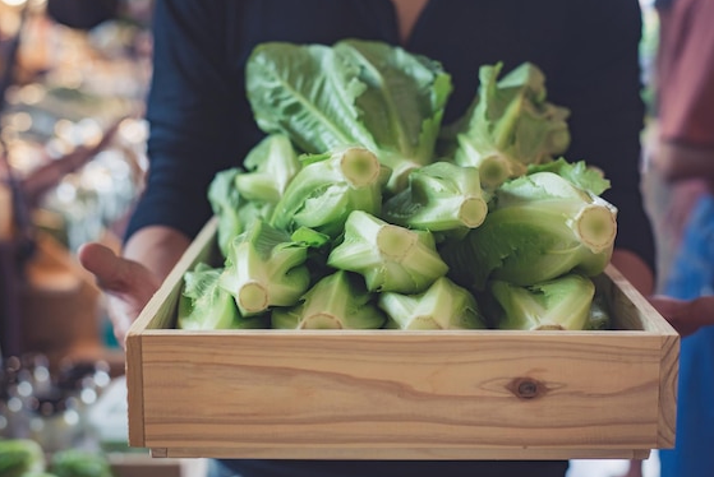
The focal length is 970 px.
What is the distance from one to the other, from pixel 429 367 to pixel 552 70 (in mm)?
738

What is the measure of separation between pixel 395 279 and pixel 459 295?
0.07 m

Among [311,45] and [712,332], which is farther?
[712,332]

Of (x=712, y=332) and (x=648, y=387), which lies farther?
(x=712, y=332)

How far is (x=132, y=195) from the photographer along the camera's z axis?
4.06 m

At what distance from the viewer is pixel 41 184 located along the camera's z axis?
3350 mm

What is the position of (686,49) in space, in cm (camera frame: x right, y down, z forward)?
(82, -47, 243)

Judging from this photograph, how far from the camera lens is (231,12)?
4.85ft

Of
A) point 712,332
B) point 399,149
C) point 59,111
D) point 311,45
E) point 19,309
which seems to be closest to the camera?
point 399,149

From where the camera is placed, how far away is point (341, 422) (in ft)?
3.05

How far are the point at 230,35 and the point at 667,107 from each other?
1438 millimetres

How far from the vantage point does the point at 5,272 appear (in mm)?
3068

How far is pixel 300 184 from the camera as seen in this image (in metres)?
1.07

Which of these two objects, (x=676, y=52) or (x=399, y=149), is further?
(x=676, y=52)

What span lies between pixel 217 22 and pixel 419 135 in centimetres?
44

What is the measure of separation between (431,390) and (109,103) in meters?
4.43

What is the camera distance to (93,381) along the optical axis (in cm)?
250

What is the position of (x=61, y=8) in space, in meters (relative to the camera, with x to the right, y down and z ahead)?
(-0.93, -0.72, 3.03)

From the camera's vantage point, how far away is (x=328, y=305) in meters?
0.95

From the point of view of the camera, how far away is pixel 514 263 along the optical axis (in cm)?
101

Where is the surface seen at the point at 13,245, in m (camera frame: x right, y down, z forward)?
(-1.09, 0.02, 3.06)

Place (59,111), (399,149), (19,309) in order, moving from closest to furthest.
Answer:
(399,149) < (19,309) < (59,111)

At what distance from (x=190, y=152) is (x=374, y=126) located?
395 millimetres
